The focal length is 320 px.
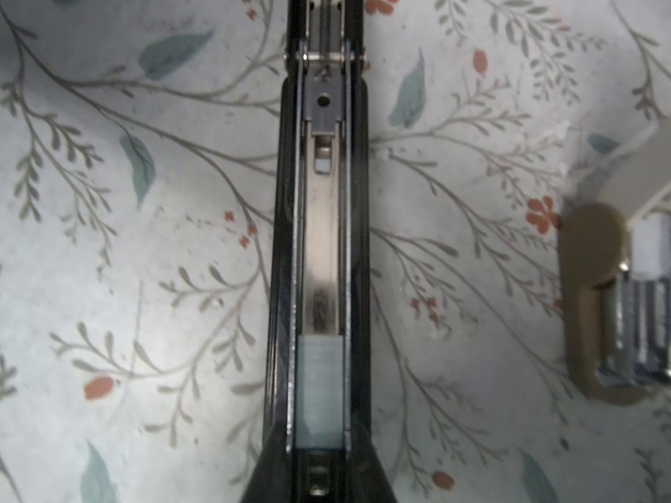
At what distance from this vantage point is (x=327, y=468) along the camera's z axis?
0.078 metres

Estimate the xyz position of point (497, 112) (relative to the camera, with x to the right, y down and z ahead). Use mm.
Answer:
(64, -52, 133)

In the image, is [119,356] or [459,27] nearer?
[119,356]

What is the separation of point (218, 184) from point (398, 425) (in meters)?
0.106

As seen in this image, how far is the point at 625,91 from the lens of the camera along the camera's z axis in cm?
13.9

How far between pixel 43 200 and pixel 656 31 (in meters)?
0.252

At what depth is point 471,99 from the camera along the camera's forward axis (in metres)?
0.133

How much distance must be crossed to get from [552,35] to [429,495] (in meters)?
0.175

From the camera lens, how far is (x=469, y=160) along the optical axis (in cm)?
13.0

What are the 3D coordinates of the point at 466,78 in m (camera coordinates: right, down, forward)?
(0.052, -0.065, 0.133)

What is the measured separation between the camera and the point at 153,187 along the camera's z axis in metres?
0.118

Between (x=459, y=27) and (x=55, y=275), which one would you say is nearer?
(x=55, y=275)

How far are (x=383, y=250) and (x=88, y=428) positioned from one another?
0.395ft

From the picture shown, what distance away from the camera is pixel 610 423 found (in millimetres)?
124

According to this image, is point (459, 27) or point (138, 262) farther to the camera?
point (459, 27)

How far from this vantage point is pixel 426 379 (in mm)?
120

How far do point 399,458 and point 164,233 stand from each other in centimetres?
11.5

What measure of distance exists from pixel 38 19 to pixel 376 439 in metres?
0.196

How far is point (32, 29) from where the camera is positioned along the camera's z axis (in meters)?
0.120

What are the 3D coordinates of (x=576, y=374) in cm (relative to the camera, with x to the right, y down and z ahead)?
(8.7, 4.2, 12.2)

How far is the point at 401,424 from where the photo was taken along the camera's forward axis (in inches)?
4.62
